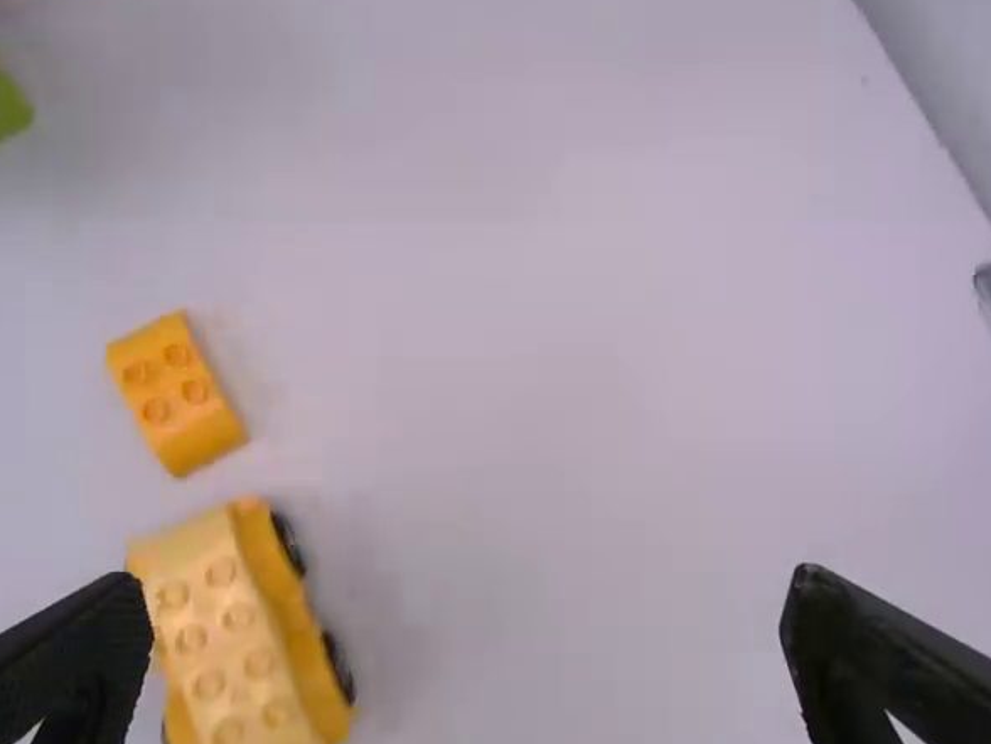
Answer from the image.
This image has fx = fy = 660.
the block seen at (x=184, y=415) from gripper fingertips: 17.8 cm.
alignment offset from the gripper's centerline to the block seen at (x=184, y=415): Left: 10.1 cm and down: 4.9 cm.
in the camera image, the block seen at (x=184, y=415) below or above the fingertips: Above.
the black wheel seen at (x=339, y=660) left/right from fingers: Left: 4.2 cm.
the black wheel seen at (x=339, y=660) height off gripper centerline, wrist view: Down: 11.8 cm.
